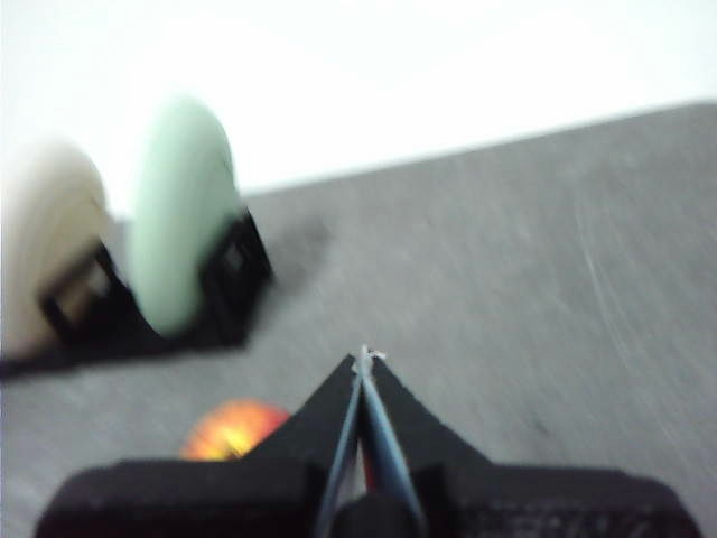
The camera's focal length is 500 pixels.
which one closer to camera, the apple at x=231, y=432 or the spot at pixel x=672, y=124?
the apple at x=231, y=432
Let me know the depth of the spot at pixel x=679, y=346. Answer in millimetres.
around 331mm
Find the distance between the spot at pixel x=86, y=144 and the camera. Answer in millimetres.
around 766mm
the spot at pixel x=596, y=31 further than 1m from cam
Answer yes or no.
no
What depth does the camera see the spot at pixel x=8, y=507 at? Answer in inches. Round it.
around 13in
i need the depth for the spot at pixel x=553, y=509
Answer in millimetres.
around 54mm
